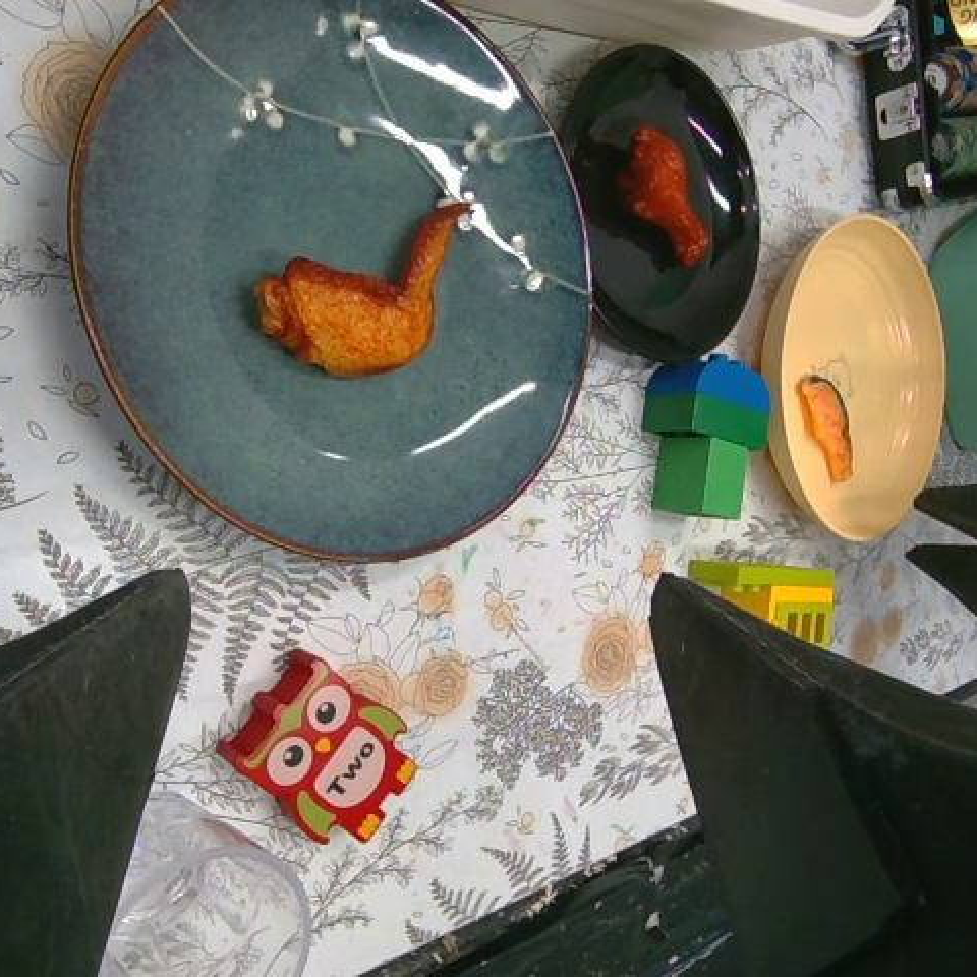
**Based on the photo, which is closer to the gripper's fingertips: the black dish at (668, 310) or the blue plate at (261, 133)?**
the blue plate

**In the wrist camera image, does the owl block at (314, 743) need to be moved right or left to be at the black dish at (668, 310)?**
right

**For the blue plate at (261, 133) to reach the owl block at (314, 743), which vertical direction in the image does it need to move?**
down

